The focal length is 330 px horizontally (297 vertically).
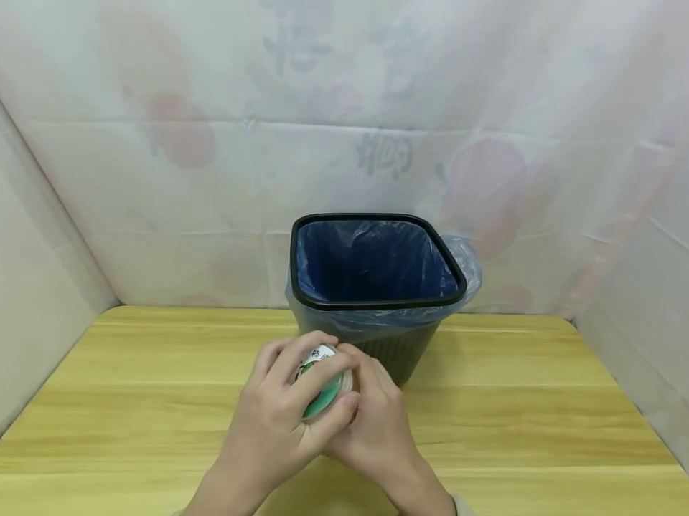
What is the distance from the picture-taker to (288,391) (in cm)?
27.8

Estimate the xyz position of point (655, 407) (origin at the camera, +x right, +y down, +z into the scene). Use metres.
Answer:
(0.521, 0.279, 0.545)

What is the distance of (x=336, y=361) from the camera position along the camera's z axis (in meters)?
0.296

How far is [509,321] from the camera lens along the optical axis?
0.740 m

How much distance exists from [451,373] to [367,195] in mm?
400

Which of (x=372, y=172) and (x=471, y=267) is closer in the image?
(x=471, y=267)

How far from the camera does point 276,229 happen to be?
598mm

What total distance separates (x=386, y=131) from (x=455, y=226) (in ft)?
0.759

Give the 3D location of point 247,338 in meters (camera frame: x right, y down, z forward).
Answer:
(-0.183, 0.170, 0.637)

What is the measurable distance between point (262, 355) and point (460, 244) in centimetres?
33.5

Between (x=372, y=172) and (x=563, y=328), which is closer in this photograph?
(x=372, y=172)

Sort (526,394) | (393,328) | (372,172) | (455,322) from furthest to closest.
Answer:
(455,322)
(526,394)
(372,172)
(393,328)

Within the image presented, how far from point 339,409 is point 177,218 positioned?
1.511 feet

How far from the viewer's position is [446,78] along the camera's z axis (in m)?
0.436

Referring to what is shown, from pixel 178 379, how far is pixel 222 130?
0.456 meters

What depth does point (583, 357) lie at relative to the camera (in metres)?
0.670

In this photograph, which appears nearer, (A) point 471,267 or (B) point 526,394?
(A) point 471,267

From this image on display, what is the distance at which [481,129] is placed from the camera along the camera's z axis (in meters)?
0.482

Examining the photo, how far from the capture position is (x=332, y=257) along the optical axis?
0.584 metres

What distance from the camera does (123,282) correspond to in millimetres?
676

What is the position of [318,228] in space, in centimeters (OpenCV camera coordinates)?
(-4.3, -5.5, 55.2)

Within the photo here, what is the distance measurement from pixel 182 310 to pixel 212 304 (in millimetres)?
58

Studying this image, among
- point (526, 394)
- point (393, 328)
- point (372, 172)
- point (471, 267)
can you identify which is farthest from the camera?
point (526, 394)
